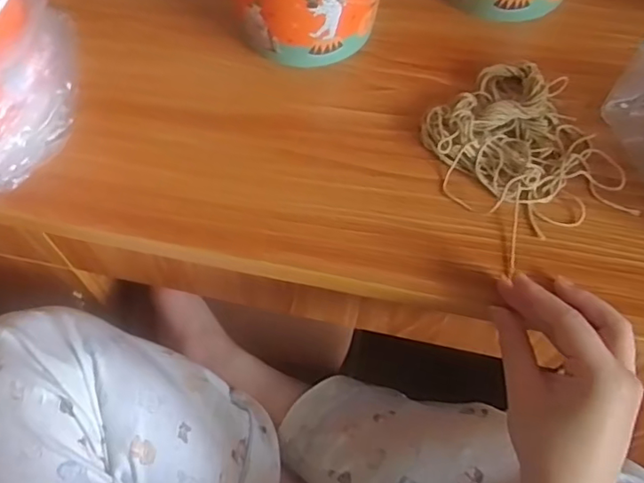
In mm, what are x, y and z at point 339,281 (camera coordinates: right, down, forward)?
(12, 28, 417)

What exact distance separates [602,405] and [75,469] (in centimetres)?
40.7

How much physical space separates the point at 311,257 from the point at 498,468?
237 mm

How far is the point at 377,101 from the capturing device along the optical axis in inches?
19.67

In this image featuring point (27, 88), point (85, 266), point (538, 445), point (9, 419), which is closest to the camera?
point (538, 445)

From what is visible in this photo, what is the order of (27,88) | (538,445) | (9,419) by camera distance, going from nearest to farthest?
(538,445) → (27,88) → (9,419)

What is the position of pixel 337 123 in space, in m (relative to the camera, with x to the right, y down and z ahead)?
(0.012, -0.103, 0.483)

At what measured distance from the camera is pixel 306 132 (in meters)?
0.48

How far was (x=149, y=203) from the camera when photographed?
448 mm

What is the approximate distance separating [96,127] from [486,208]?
1.093 feet

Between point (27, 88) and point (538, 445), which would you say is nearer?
point (538, 445)

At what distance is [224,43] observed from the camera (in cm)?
53.8

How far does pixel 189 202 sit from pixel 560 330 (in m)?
0.28

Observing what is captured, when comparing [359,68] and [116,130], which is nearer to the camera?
[116,130]

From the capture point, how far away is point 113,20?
53.3cm

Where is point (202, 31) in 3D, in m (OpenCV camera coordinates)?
(-0.123, -0.215, 0.548)

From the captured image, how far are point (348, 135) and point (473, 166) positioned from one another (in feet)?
0.34

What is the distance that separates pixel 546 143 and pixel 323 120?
0.18 m

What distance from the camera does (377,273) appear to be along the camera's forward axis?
0.42m

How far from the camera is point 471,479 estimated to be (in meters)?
0.50

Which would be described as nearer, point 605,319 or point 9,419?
point 605,319

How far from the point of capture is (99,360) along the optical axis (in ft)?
1.70

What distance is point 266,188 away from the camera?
17.74 inches
